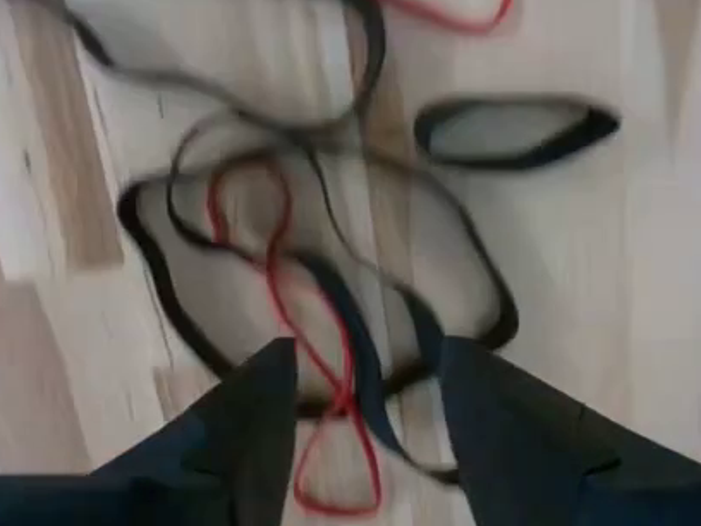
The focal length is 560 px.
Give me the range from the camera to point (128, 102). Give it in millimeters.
roughly 180 millimeters
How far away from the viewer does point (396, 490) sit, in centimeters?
roughly 21.6 centimeters
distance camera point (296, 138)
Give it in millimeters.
roughly 184 millimeters
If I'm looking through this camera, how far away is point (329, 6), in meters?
roughly 0.176 meters
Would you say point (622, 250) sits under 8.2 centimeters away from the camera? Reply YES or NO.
NO
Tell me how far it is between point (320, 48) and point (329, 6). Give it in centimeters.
roughly 1.3 centimeters
